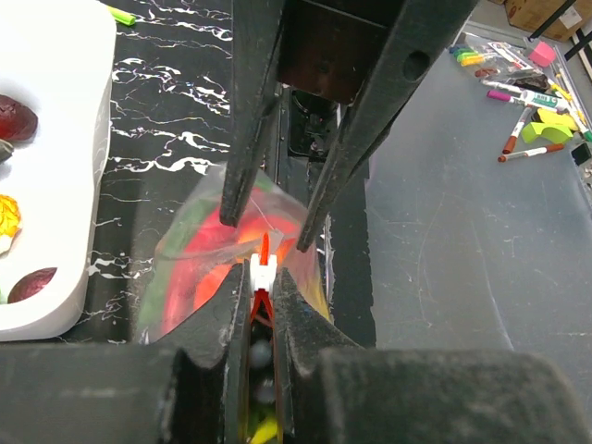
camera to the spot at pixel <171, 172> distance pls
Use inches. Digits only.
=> 18.5
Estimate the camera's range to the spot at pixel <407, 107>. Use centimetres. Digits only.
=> 64.7
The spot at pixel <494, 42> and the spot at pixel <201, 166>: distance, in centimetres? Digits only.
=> 65.6
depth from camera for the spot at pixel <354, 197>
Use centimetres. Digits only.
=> 52.7
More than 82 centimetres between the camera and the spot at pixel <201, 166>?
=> nope
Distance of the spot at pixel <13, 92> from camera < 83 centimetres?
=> yep
